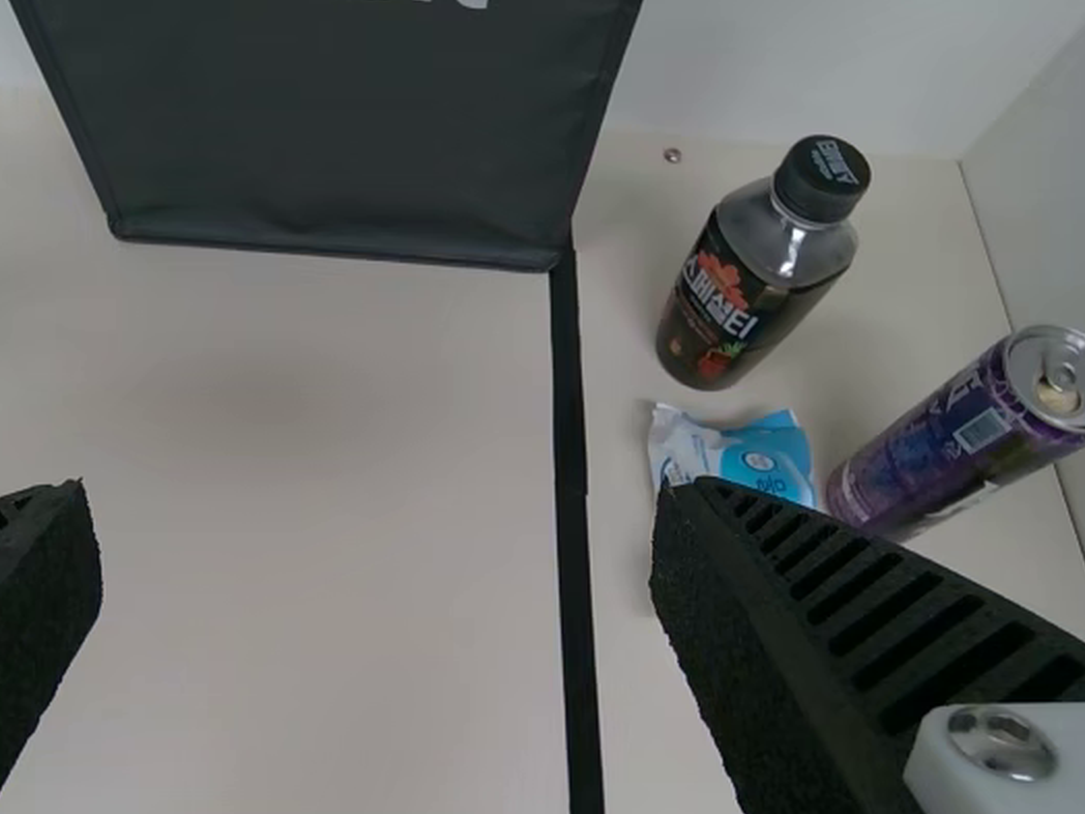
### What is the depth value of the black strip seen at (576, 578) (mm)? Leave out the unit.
451

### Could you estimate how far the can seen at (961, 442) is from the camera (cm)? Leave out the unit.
38.1

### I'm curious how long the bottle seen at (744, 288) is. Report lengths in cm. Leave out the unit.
16.2

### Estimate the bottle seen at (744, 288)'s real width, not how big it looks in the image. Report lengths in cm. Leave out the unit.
7.2

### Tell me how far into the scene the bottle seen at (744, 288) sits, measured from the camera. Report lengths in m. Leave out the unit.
0.419

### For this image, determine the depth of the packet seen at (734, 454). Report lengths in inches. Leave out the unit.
16.9

